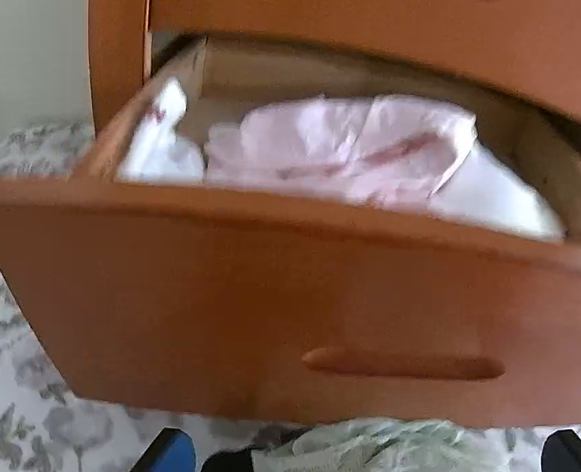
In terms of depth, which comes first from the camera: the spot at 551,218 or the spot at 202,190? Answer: the spot at 202,190
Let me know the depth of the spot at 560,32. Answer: 24.0 centimetres
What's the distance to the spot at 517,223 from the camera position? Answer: 23.9 centimetres
